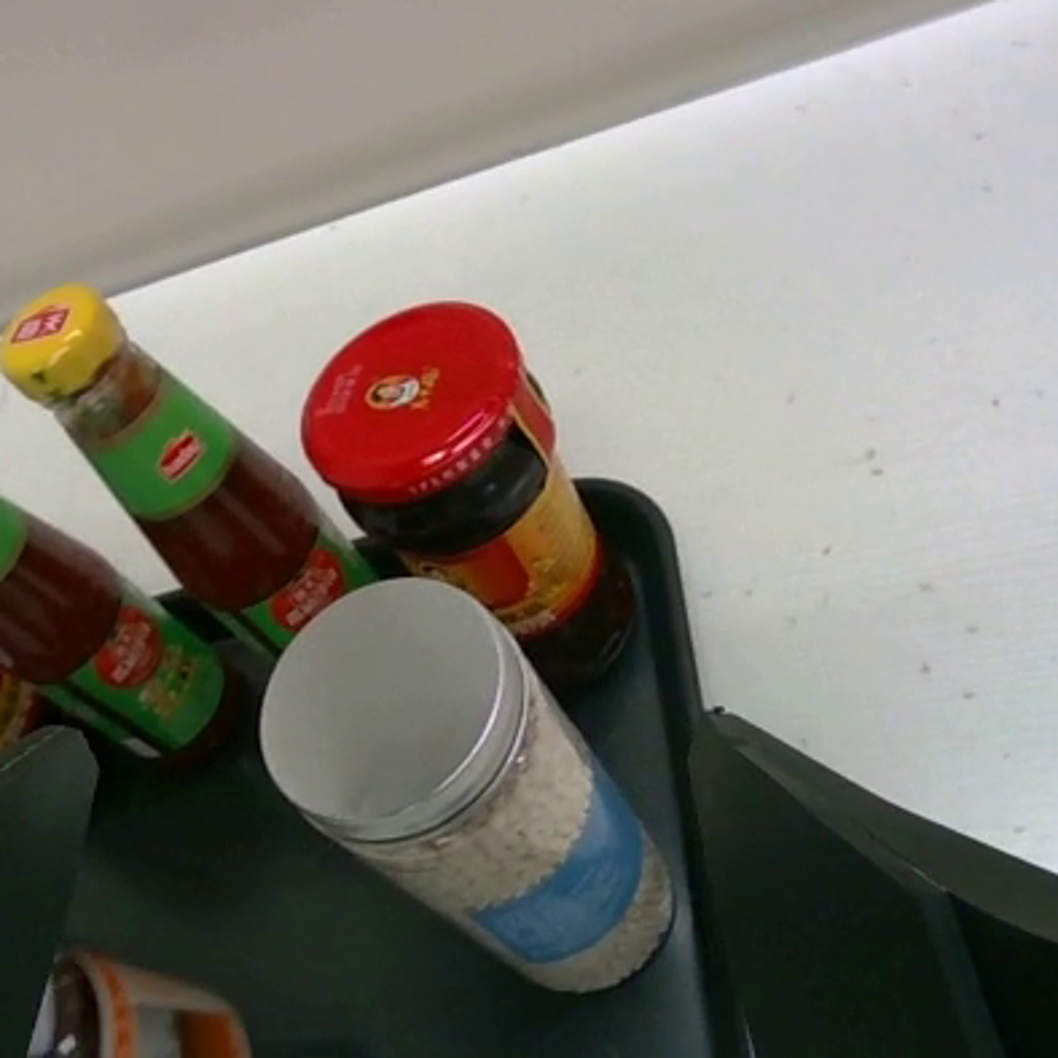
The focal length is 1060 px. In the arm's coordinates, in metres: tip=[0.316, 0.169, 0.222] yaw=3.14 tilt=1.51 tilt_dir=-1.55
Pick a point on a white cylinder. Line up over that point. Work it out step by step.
White cylinder: at (487, 801)
Going straight down, the gripper lands at: (711, 1056)
Offset right in the picture ≈ -0.011 m
Offset up in the picture ≈ 0.022 m
Picture right, in the arm's axes = (cos(yaw), sin(yaw)) = (cos(3.14), sin(3.14)) = (-1.000, 0.002)
Picture up, in the arm's axes = (-sin(yaw), cos(yaw)) = (-0.002, -1.000)
Move = offset right × picture right + offset up × picture up = -0.011 × (-1.000, 0.002) + 0.022 × (-0.002, -1.000) = (0.011, -0.022) m
New position = tip + move = (0.316, 0.169) + (0.011, -0.022) = (0.327, 0.147) m
Length of the move = √(0.011² + (-0.022)²) = 0.025 m
Lined up before moving (within 0.02 m)? 0.025 ≥ 0.02, so no
